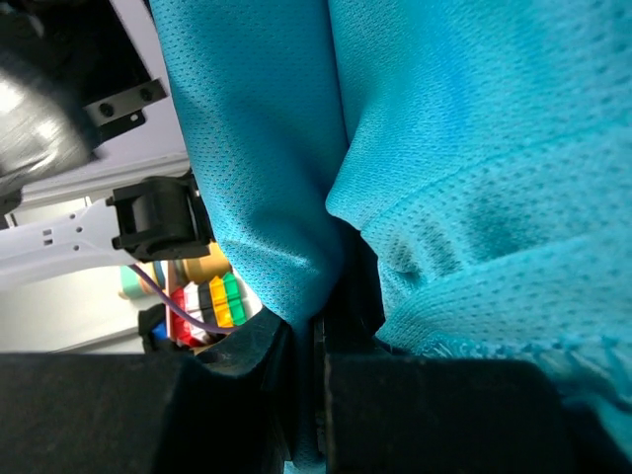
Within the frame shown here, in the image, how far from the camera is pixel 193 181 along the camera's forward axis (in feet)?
1.479

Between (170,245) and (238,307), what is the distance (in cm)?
195.5

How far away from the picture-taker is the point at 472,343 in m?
0.071

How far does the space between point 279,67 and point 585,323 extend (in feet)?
0.269

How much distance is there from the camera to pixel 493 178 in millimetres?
61

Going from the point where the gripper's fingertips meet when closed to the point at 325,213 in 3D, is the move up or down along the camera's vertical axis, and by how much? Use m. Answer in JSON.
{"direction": "up", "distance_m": 0.024}

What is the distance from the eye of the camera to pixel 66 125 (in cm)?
15.1

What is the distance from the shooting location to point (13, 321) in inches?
91.15

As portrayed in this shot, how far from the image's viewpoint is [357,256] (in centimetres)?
11.8

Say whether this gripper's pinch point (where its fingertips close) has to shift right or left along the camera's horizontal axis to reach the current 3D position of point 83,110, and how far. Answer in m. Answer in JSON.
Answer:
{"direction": "left", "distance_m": 0.092}

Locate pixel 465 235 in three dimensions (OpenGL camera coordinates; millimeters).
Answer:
(25, 0, -68)

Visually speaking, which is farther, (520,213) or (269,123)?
(269,123)

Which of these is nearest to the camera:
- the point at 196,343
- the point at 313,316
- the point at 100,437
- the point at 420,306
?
the point at 100,437

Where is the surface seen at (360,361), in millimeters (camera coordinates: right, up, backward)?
(3, -11, -33)

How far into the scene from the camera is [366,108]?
0.303 ft

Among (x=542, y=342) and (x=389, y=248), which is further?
(x=389, y=248)

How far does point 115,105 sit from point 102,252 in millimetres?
267

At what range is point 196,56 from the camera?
9.0cm

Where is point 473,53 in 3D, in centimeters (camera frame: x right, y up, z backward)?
(2.5, 3.0, -6.4)

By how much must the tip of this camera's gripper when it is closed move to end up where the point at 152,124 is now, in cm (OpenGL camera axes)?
(-30.2, 21.6, -54.2)

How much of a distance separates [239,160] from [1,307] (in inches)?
117.35

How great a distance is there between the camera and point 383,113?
0.086 metres

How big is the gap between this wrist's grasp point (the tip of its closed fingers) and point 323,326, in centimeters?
5.6

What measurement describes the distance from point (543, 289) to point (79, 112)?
0.565 ft

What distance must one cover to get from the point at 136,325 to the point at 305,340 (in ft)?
8.872

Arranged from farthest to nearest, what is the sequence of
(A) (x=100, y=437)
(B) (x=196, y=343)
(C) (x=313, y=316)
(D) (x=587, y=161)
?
(B) (x=196, y=343) → (C) (x=313, y=316) → (D) (x=587, y=161) → (A) (x=100, y=437)

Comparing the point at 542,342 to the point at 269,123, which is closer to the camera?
the point at 542,342
